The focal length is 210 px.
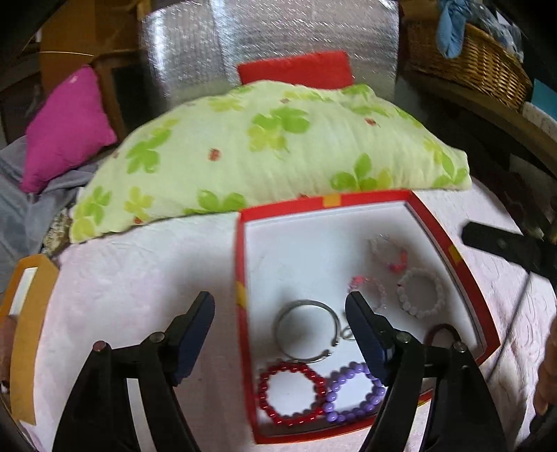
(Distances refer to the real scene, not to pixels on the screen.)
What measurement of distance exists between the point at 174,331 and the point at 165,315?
0.16 metres

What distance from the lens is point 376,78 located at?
599 millimetres

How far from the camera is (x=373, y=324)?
83 mm

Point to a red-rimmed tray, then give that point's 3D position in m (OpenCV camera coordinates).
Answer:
(240, 278), at (-0.039, 0.041, 0.214)

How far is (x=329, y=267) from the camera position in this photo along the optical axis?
0.23 metres

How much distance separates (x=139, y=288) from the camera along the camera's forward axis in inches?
9.24

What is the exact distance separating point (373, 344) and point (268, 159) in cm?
27.0

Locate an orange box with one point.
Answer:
(24, 313)

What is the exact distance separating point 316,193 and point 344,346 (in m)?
0.22

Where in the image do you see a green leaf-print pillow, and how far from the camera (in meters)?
(279, 150), 0.289 meters

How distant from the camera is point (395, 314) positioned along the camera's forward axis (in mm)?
187

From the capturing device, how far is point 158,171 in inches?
11.16

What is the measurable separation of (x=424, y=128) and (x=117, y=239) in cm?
70.4

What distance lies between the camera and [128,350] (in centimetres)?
6.5

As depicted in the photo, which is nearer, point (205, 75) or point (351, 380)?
point (351, 380)

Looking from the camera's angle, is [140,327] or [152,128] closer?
[140,327]

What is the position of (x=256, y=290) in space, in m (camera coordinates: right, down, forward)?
(-0.023, 0.056, 0.223)

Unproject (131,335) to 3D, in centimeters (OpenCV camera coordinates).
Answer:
(-17.4, 11.4, 18.9)

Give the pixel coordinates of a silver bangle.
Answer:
[306,303]

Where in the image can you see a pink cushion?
(66, 129)

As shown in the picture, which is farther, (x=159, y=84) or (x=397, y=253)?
(x=159, y=84)

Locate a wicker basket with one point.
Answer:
[480, 59]

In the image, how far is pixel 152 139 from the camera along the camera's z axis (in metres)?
0.30
